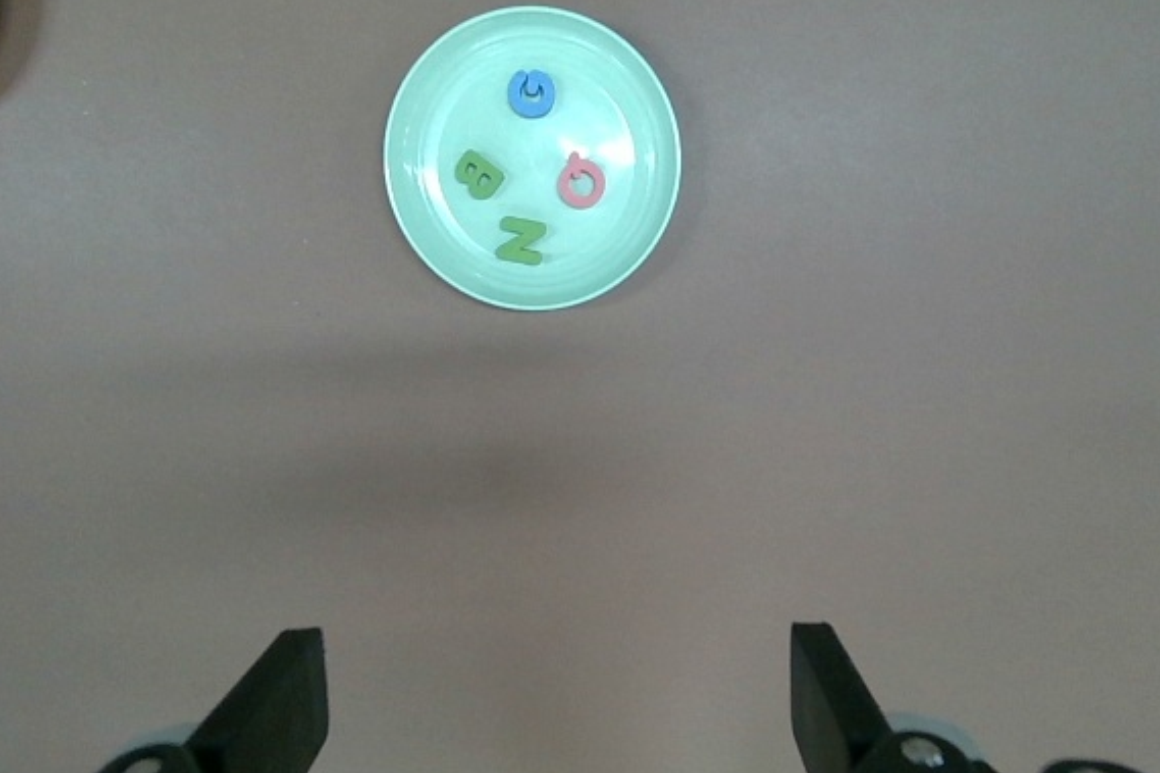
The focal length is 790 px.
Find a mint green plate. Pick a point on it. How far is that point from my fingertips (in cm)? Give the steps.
Where the fingertips would meet: at (558, 639), depth ≈ 16.4 cm
Mint green plate: at (526, 235), depth ≈ 55.0 cm
Ahead = object depth − fingertip depth = 55.0 − 16.4 = 38.6 cm
Right of the fingertips ≈ -4.7 cm
Down from the fingertips ≈ -14.1 cm
Distance = √(ahead² + right² + down²) = √(38.6² + (-4.7)² + (-14.1)²) = 41.4 cm
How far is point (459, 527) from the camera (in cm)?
58.9
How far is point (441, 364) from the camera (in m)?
0.570
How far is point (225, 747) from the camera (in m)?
0.113
